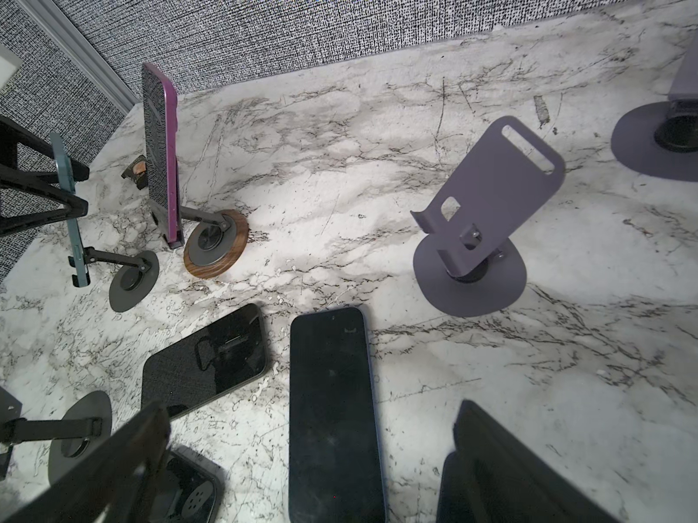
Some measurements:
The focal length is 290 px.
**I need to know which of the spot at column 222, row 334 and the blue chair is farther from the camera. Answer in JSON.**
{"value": null}

**How far apart are the spot at column 351, row 233 and the spot at column 551, row 110 in real space, point to point? Give it in centimeters. Answer in JSON.**
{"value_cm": 23.8}

**I want to know how far the flat black phone near column 330, row 408 is from the camera. Give it in centimeters. Answer in JSON.**
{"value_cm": 23.7}

**Point to a purple phone. Answer in JSON.**
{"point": [160, 149]}

**Checking: how far is the spot at column 238, row 408 from my camera right now? Give it in centimeters. Answer in JSON.**
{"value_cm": 26.5}

